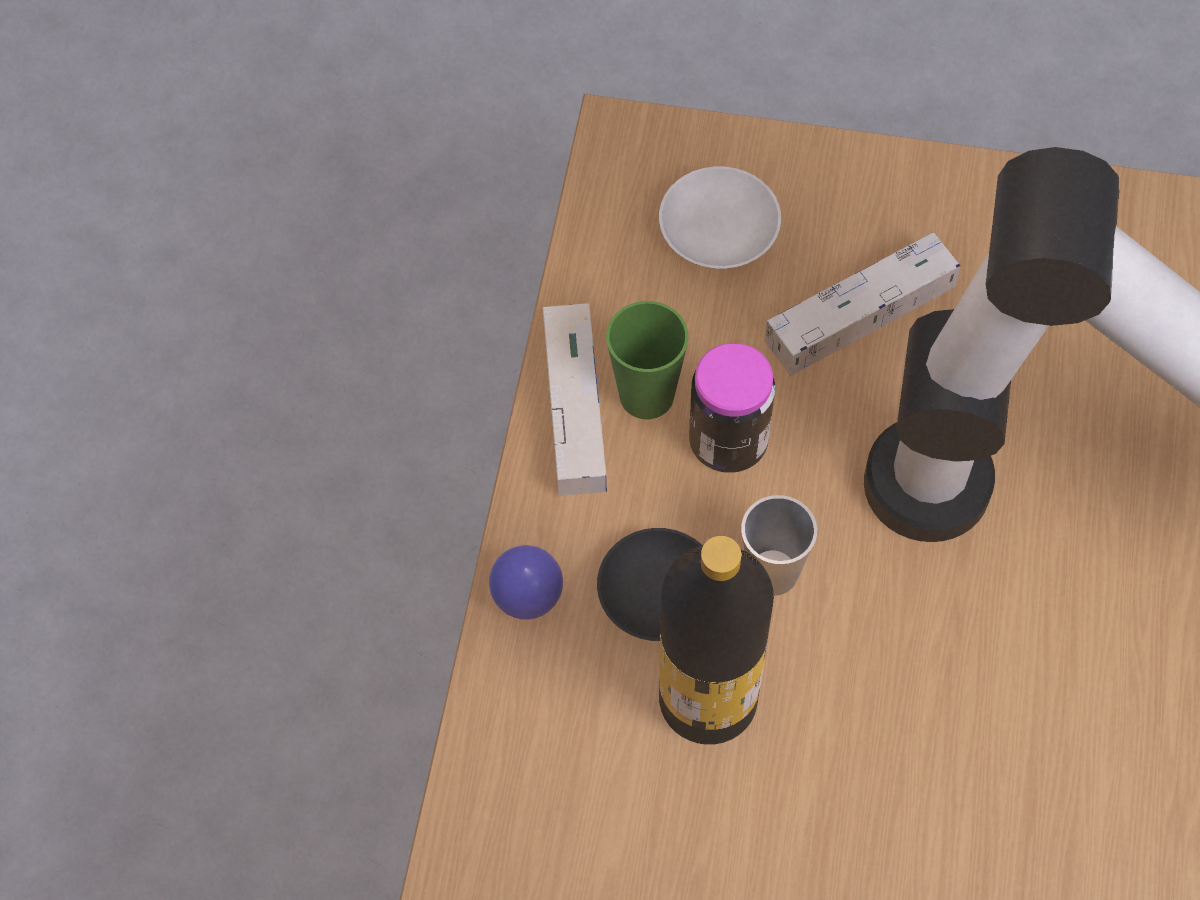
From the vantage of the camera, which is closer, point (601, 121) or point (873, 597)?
point (873, 597)

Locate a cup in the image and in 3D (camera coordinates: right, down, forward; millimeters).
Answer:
(779, 538), at (163, 80, 1786)

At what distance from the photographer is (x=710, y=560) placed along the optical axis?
146.7 cm

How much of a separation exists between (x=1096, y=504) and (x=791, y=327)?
0.329 meters

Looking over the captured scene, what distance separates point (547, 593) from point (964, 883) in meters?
0.435

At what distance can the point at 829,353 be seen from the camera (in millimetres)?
1899

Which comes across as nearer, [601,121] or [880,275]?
[880,275]

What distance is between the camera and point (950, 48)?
3.079 meters

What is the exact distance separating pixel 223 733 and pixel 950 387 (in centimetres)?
132.2

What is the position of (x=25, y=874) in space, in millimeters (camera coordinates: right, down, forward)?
(-733, 541, 2504)

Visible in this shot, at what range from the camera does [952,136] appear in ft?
9.850

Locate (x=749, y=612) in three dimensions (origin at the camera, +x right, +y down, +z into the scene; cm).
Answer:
(11.5, 12.5, 150.9)

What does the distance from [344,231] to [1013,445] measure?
4.507 ft

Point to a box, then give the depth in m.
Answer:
[574, 400], 1.844 m

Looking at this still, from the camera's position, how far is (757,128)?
202.7 cm

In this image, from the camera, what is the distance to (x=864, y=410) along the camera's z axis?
6.150 feet

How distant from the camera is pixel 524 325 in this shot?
2862mm

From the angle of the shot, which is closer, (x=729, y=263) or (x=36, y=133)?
(x=729, y=263)

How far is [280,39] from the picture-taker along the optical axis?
3.111 metres
